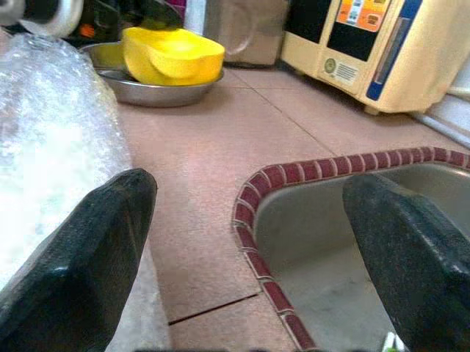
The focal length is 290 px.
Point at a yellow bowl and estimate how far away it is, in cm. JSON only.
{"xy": [162, 58], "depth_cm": 26.0}
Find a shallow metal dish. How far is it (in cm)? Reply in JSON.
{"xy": [134, 94], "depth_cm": 28.0}
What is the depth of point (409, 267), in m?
0.066
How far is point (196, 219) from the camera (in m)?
0.182
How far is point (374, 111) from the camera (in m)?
0.371
